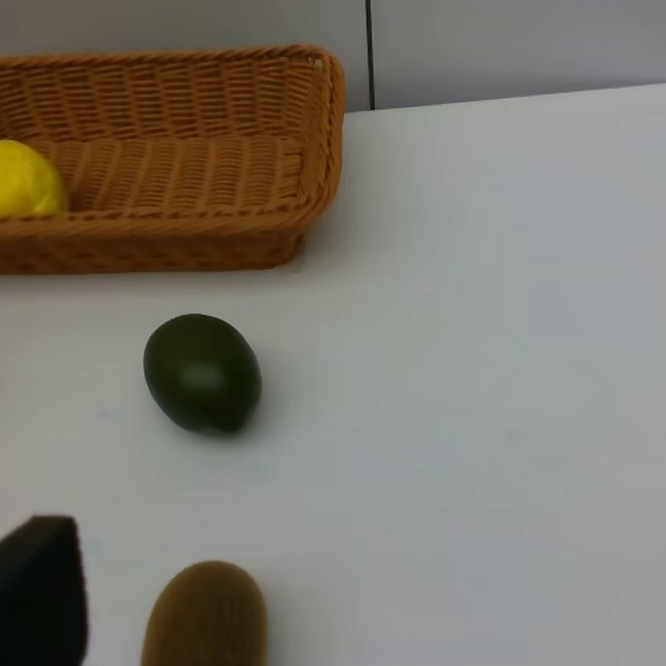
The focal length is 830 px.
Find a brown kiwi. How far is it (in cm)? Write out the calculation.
Position in the image: (203, 616)
Endpoints: (151, 613), (267, 613)
Apparent size = 267 - 151 = 116 px
Physical size ~ 4.9 cm
Depth = focal length * physical size / apparent size = 830 * 4.9 / 116 = 35.1 cm
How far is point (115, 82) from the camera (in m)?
0.649
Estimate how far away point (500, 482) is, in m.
0.436
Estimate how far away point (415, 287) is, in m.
0.540
